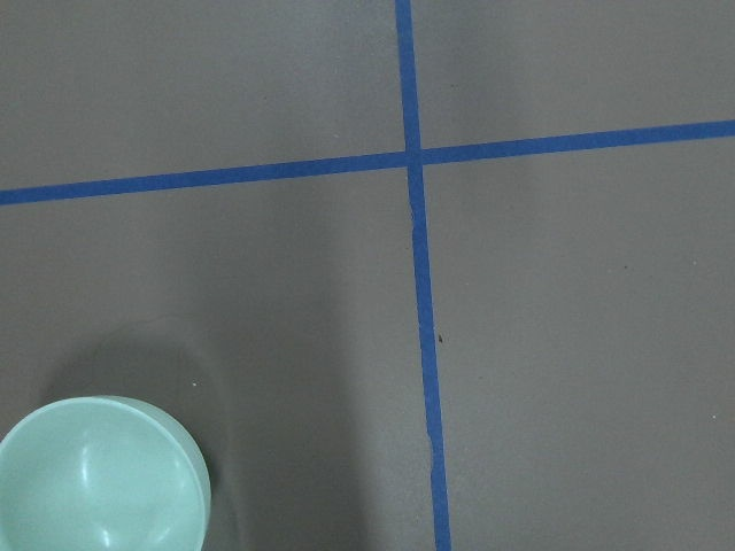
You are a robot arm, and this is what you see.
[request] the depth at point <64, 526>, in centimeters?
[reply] That's 34.1 centimeters.
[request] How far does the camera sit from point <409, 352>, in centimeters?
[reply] About 35.0 centimeters from the camera.
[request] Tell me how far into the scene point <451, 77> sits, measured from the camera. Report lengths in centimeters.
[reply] Roughly 34.2 centimeters from the viewpoint.
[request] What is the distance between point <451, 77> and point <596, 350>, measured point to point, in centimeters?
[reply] Around 20.0 centimeters, point to point.
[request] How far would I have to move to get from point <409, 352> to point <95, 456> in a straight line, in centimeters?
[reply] Somewhere around 22.0 centimeters.
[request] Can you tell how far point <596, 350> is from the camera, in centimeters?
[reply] It's about 34.3 centimeters away.
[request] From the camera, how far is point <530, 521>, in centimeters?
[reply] Roughly 35.0 centimeters.
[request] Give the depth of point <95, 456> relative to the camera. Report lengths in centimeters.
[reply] Approximately 35.2 centimeters.
